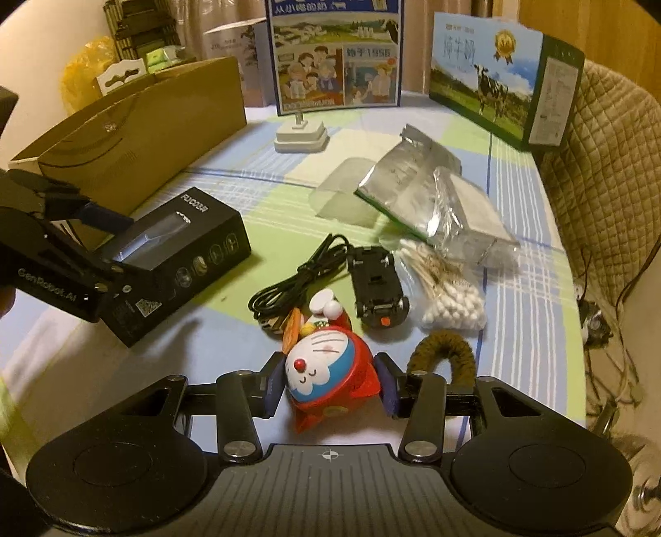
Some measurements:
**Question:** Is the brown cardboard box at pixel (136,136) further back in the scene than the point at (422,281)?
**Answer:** Yep

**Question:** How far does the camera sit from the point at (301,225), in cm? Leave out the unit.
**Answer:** 27.6

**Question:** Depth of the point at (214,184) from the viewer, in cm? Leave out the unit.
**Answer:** 33.9

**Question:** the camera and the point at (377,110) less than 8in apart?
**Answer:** Nope

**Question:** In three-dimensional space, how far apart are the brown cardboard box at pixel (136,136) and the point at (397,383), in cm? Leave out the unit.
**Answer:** 36.7

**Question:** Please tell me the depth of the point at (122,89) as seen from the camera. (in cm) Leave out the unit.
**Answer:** 37.5

